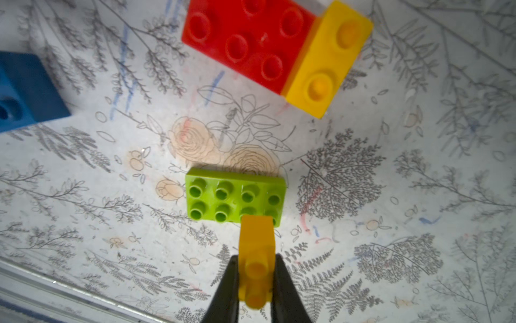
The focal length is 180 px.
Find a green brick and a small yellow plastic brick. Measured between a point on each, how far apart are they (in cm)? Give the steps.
Green brick: at (224, 195), depth ≈ 11.4 cm
Small yellow plastic brick: at (257, 246), depth ≈ 7.6 cm
Difference across the image ≈ 2.4 cm
Depth difference = 11.4 - 7.6 = 3.8 cm
Total distance = √(difference across the image² + depth difference²) = √(2.4² + 3.8²) = 4.5 cm
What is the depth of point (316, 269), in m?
0.15
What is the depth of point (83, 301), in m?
0.18
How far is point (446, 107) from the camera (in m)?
0.10
